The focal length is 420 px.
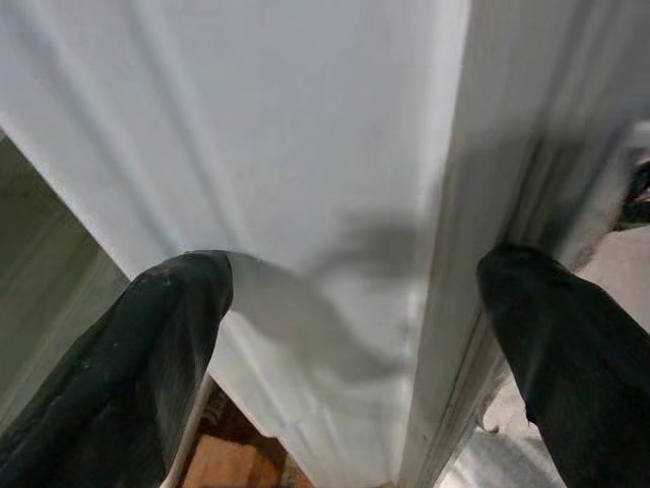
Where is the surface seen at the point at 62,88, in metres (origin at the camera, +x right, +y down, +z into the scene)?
(-0.045, -0.026, 0.070)

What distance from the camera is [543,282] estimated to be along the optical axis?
0.08 m

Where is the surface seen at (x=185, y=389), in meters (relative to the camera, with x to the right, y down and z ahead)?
(-0.027, 0.028, 0.078)

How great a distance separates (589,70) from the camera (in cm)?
6.5

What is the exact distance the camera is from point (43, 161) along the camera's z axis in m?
0.08

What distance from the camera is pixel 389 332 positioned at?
0.432ft

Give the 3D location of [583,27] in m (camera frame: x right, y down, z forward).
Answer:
(0.038, -0.032, 0.061)

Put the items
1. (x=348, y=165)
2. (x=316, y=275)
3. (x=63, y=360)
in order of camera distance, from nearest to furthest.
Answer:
1. (x=63, y=360)
2. (x=348, y=165)
3. (x=316, y=275)

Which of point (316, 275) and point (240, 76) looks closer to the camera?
point (240, 76)

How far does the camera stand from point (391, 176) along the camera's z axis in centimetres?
8.5

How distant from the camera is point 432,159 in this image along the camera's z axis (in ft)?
0.27

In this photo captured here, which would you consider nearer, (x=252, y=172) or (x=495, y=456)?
(x=252, y=172)

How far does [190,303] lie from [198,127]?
0.03 meters

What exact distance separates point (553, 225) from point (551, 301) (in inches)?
1.04

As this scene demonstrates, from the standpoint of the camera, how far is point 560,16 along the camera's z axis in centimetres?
6.1

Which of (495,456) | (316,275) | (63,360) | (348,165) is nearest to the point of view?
(63,360)

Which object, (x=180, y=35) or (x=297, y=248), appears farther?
(x=297, y=248)

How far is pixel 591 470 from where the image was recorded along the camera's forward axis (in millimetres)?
63

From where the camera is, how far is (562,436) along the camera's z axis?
0.227 ft

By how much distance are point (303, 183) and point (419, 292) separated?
49 millimetres

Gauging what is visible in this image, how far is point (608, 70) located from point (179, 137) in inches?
2.91

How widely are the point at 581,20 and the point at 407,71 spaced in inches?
1.03

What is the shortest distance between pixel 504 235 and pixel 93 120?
8.7cm
